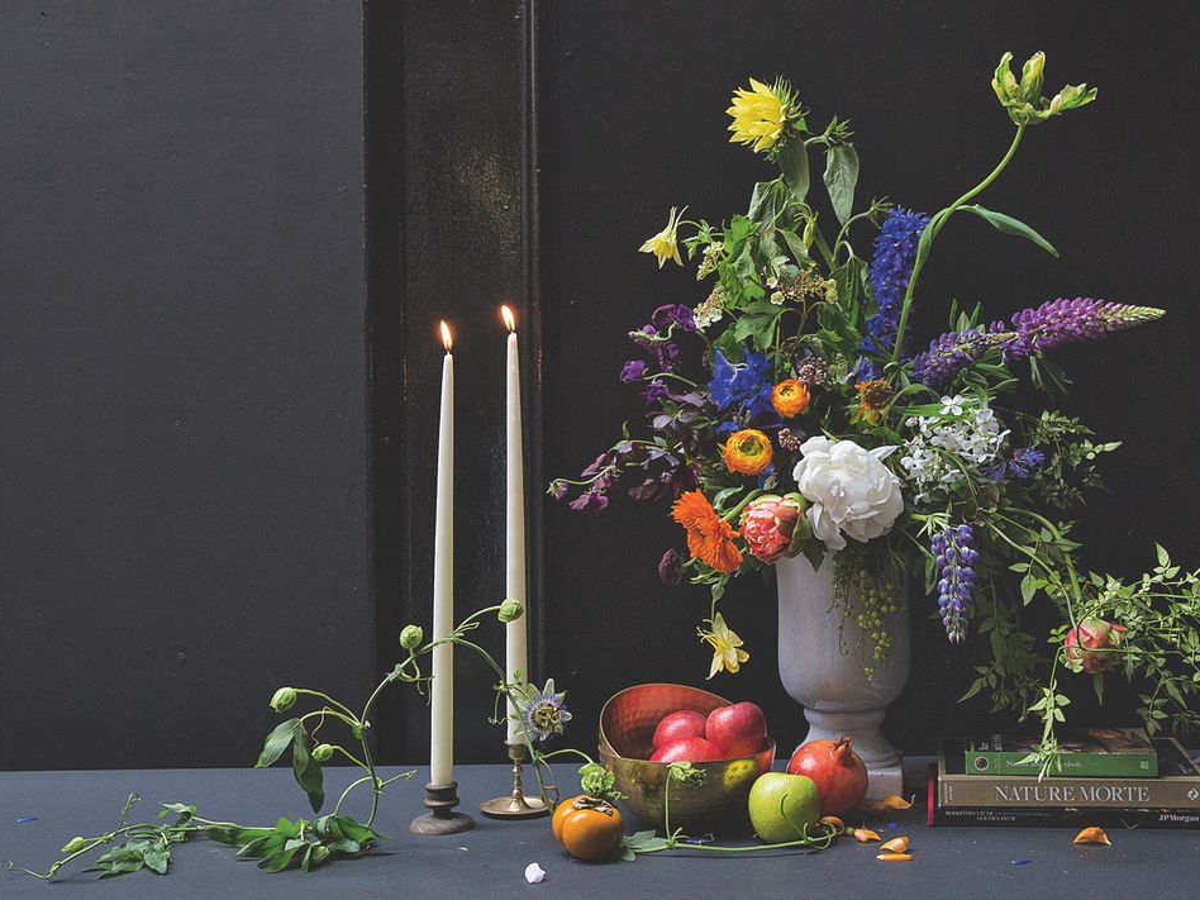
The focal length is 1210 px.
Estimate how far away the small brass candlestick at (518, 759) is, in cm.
104.7
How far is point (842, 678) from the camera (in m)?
1.08
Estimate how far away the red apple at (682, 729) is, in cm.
102.1
